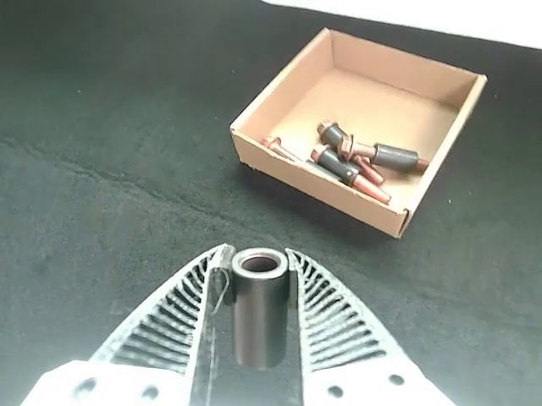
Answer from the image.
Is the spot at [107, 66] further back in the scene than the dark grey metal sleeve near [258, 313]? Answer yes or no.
Yes.
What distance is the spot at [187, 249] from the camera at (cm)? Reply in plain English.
The spot at [187, 249] sits 31.7 centimetres from the camera.
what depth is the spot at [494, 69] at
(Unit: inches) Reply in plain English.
Along the camera's viewing axis, the spot at [494, 69] is 15.8 inches out.
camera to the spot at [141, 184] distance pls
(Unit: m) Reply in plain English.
In camera coordinates, the spot at [141, 184] has a depth of 0.371 metres.
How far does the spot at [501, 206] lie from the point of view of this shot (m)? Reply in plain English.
The spot at [501, 206] is at a depth of 0.306 metres.
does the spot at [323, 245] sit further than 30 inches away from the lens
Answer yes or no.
No.
